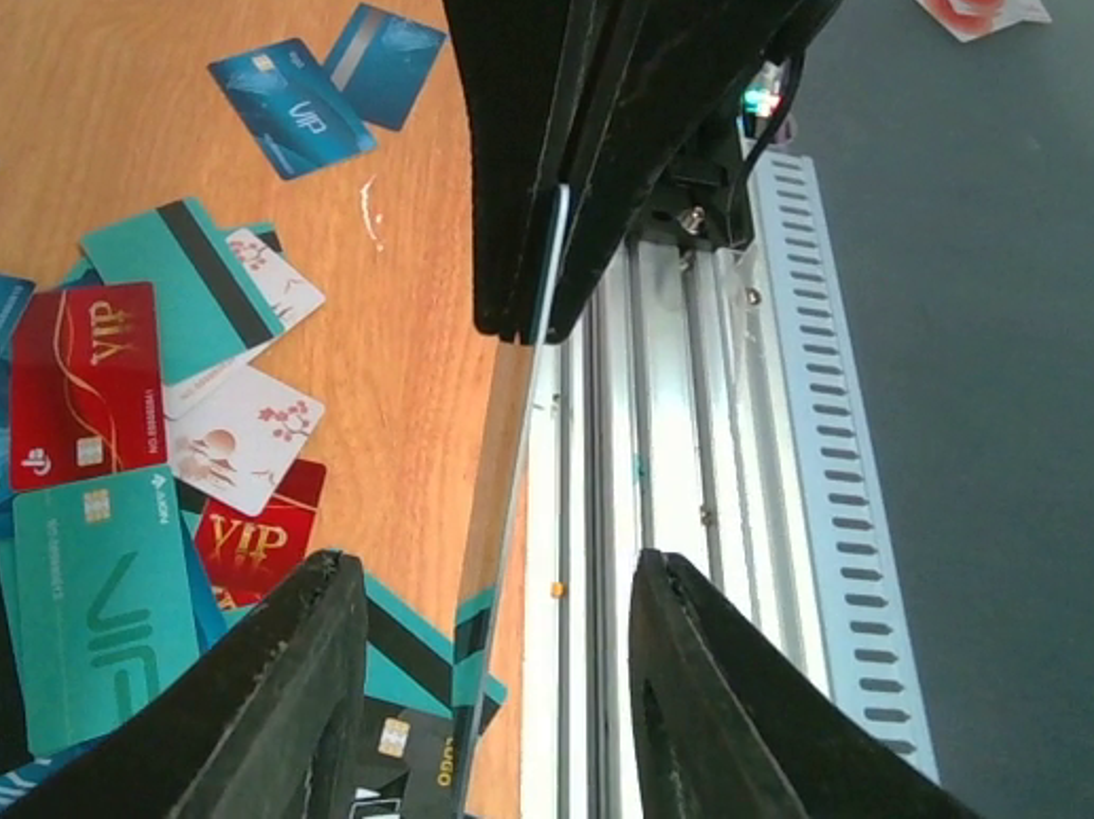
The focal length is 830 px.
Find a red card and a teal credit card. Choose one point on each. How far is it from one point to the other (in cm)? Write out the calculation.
Red card: at (87, 417), depth ≈ 31.1 cm
Teal credit card: at (106, 612), depth ≈ 28.2 cm
Offset across the image ≈ 6.6 cm
Depth offset = 31.1 − 28.2 = 2.9 cm
Total distance = √(offset across the image² + depth offset²) = √(6.6² + 2.9²) = 7.2 cm
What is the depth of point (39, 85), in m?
0.40
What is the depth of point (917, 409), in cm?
40.3
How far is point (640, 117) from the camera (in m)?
0.09
